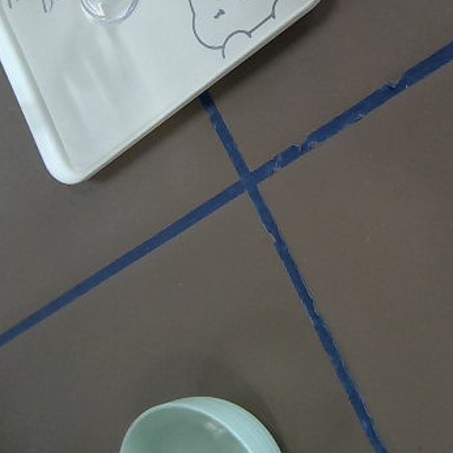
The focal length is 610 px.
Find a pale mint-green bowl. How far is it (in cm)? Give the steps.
Pixel: (194, 431)
Opposite edges: (127, 430), (267, 430)
Size in pixels = 267 - 127 = 140 px
Actual size ~ 10.3 cm
Distance = focal length * actual size / size in pixels = 610 * 10.3 / 140 = 44.9 cm
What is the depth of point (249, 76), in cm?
43.9
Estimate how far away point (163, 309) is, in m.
0.489
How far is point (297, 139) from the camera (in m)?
0.424
